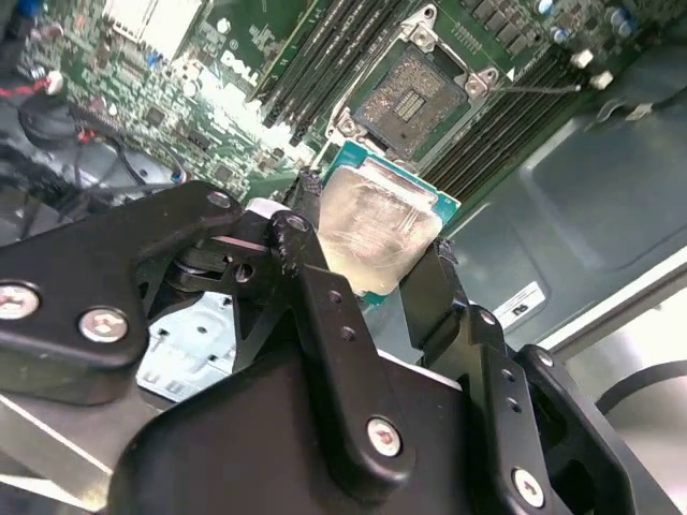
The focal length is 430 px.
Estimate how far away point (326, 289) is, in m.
0.088
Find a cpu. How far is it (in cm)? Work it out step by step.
Pixel: (377, 229)
Opposite edges: (320, 196), (420, 256)
Size in the image = √((420 - 320)² + (256 - 196)²) = 117 px
Real size ≈ 4.1 cm
Distance = focal length · real size / size in the image = 430 · 4.1 / 117 = 15.1 cm
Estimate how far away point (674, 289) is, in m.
0.178
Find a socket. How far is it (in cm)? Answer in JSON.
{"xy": [413, 97], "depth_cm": 27.7}
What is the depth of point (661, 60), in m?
0.246
